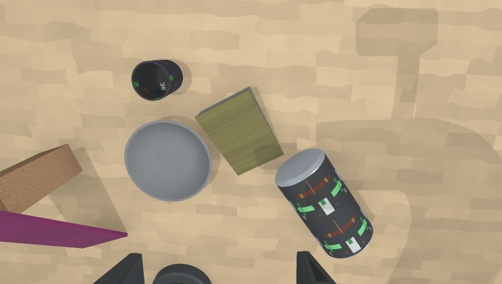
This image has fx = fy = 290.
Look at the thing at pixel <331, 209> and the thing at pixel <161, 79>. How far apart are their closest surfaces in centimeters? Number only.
15

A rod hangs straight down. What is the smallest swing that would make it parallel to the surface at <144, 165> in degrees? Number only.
47

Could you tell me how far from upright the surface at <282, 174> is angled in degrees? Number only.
0

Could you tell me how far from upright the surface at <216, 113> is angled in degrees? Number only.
70

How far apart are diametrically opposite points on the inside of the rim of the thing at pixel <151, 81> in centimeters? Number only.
4

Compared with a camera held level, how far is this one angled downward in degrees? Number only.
71

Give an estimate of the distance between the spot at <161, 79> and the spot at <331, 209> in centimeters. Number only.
24

